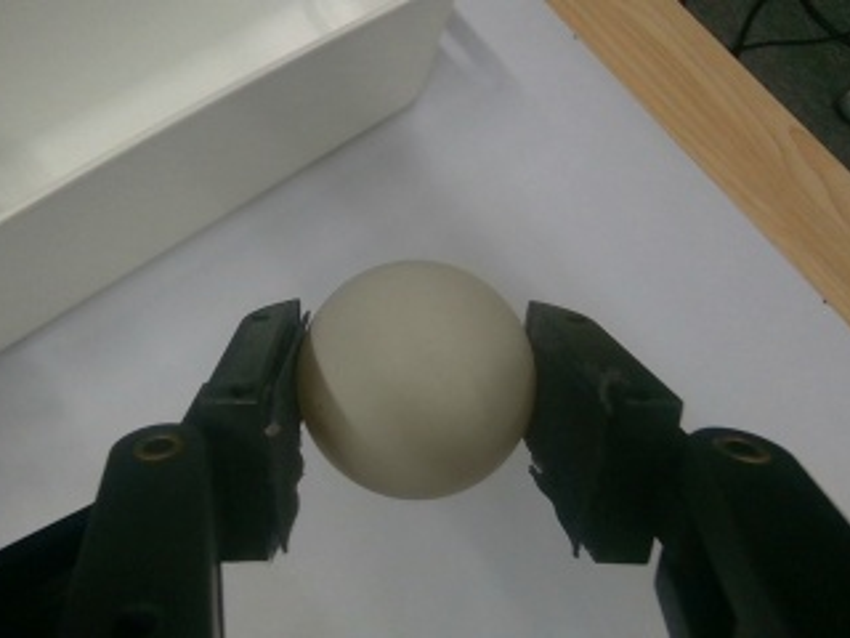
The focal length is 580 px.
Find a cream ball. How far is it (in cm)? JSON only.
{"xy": [418, 381], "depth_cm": 8.7}
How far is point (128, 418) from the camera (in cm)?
26.1
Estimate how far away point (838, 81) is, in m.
1.140
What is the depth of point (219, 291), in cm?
28.0
